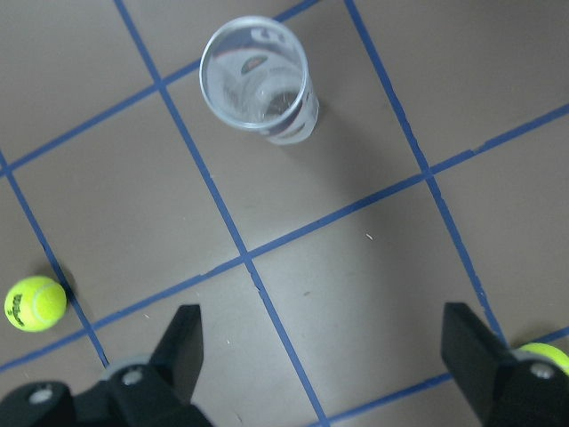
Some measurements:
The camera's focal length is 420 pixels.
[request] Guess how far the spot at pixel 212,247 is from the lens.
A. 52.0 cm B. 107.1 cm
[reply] A.
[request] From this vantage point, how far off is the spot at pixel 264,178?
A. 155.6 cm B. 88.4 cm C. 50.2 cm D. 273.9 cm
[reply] C.
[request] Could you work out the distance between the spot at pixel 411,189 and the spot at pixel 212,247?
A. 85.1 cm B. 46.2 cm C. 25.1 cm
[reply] C.
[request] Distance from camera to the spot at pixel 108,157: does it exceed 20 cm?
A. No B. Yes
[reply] B.
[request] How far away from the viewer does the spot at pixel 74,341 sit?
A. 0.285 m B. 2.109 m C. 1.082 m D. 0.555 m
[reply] D.
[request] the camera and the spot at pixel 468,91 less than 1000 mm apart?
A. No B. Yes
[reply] B.
